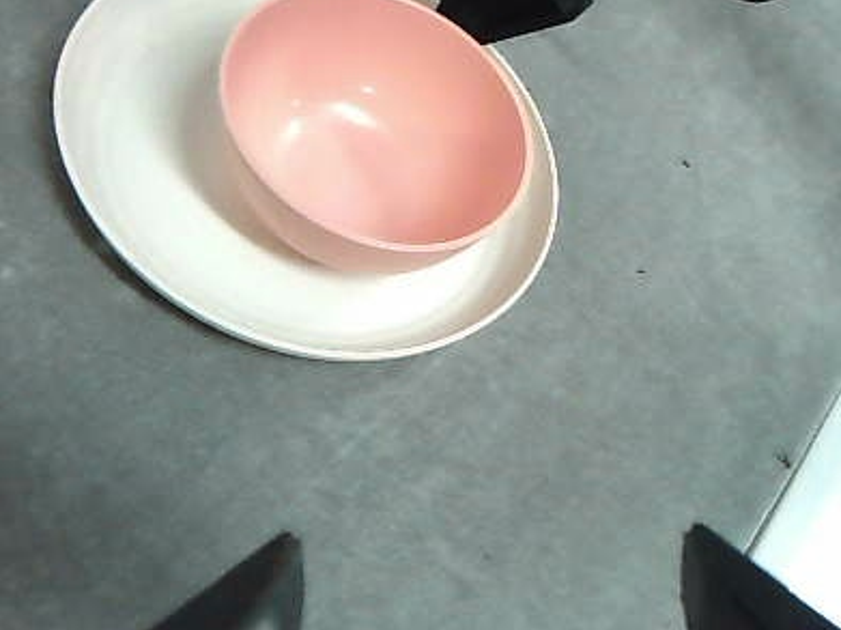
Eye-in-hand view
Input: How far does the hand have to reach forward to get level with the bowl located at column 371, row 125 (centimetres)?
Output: 32.0
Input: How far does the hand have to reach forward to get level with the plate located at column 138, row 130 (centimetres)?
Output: 27.4
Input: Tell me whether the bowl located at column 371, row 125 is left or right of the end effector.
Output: left
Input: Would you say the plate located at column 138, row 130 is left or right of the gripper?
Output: left
